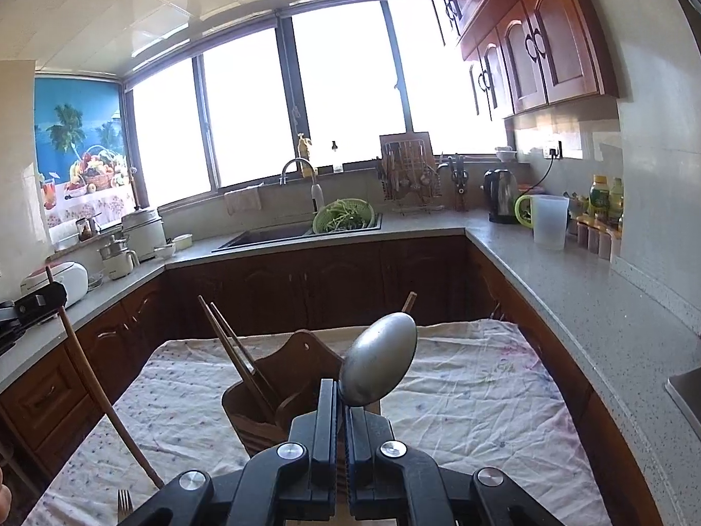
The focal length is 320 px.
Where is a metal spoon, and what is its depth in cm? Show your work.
Location: (380, 360)
Edges: (340, 398), (415, 323)
Apparent size = √((415 − 340)² + (398 − 323)²) = 106 px
True size ≈ 3.5 cm
Distance from the camera = focal length × true size / apparent size = 320 × 3.5 / 106 = 10.6 cm
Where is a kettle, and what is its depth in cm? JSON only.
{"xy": [501, 195], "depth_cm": 112.7}
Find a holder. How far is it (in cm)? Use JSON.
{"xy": [277, 385], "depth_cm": 34.5}
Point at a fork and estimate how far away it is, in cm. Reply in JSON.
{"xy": [124, 501], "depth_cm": 29.9}
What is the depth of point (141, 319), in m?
1.276
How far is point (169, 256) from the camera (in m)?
1.578
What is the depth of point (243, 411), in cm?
31.8
